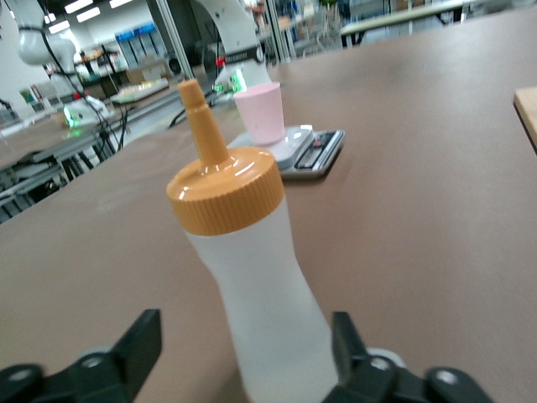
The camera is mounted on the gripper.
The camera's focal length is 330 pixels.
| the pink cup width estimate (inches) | 2.5 |
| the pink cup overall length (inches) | 3.9 |
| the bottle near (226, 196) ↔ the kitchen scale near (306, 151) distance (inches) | 15.4 |
